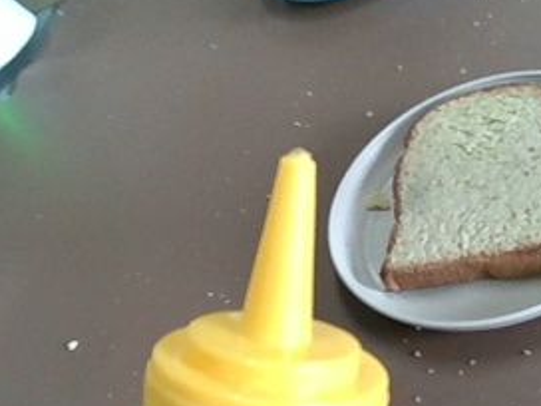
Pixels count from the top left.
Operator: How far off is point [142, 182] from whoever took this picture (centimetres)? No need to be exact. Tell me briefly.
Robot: Estimated at 68 cm.
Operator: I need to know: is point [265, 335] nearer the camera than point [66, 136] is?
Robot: yes
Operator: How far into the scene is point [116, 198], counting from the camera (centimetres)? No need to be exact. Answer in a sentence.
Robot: That's 68 cm.
